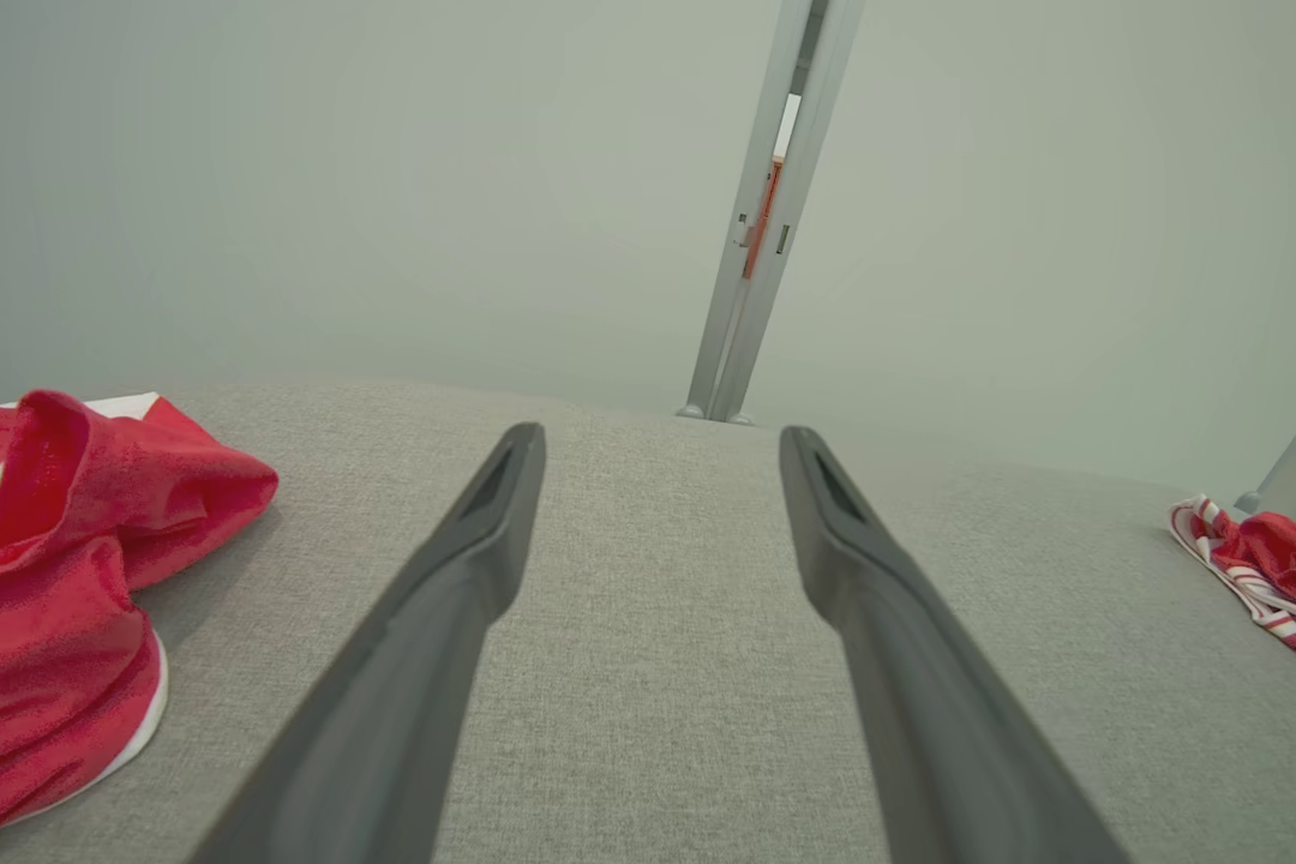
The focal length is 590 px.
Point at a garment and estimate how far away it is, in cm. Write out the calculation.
Pixel: (47, 553)
Endpoints: (75, 400), (75, 792)
Apparent span = 792 - 400 = 392 px
Real span: about 12.2 cm
Depth = focal length * real span / apparent span = 590 * 12.2 / 392 = 18.4 cm
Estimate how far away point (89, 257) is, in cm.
67.3
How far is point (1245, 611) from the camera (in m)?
0.38
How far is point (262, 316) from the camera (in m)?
0.72
